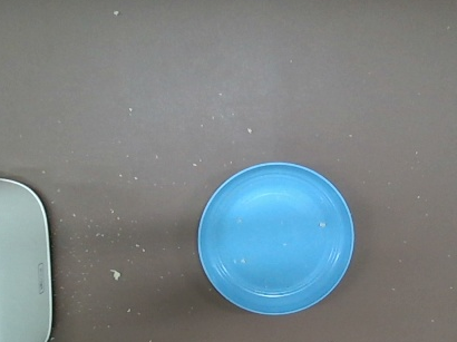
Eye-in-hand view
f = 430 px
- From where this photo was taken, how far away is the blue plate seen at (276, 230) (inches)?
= 22
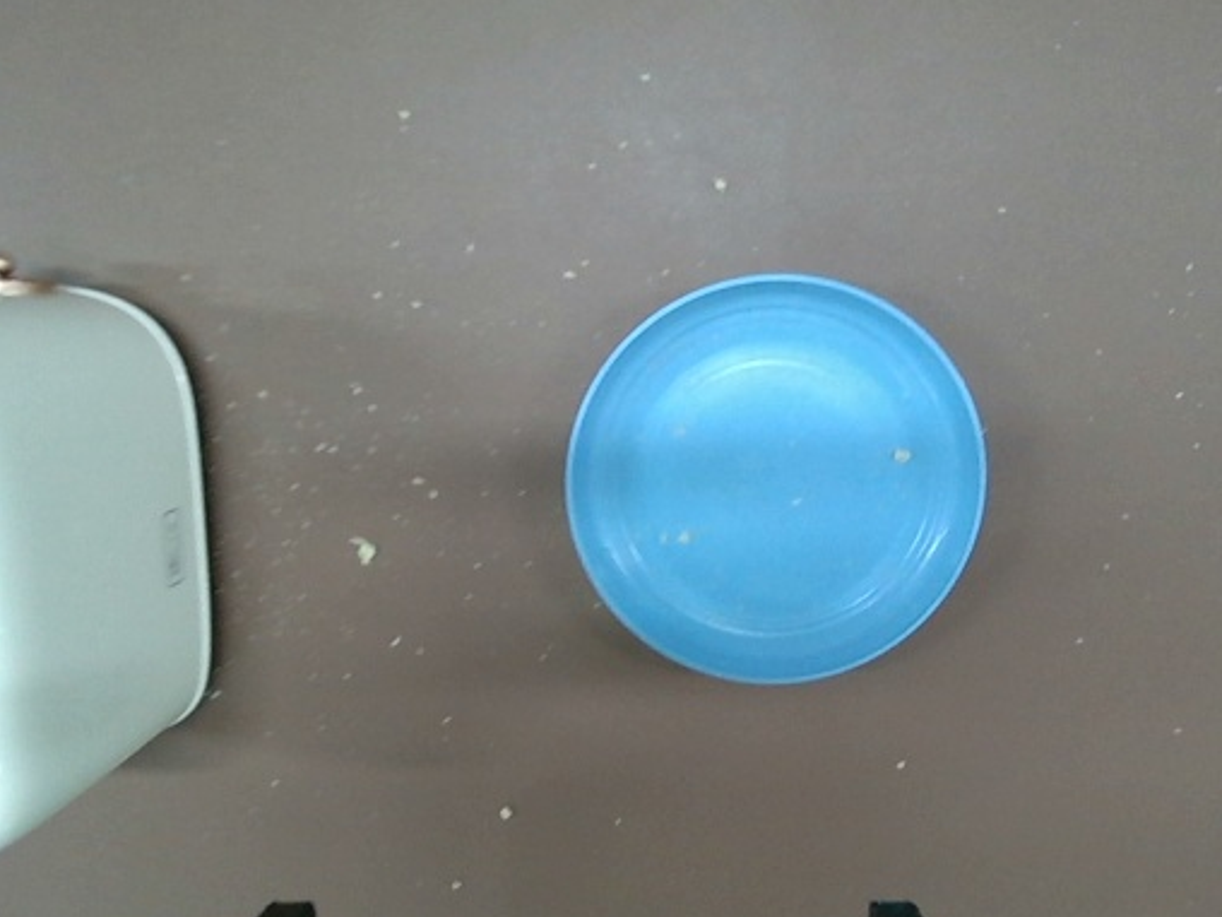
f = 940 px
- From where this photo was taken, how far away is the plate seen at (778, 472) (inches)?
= 18
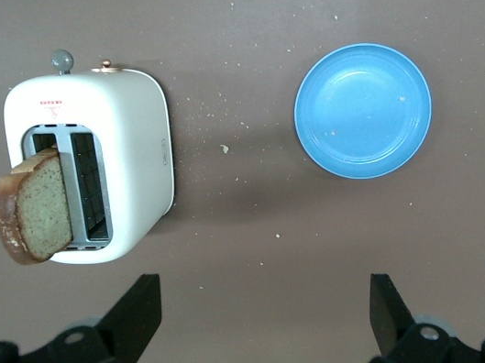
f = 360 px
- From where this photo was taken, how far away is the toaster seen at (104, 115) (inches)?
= 15
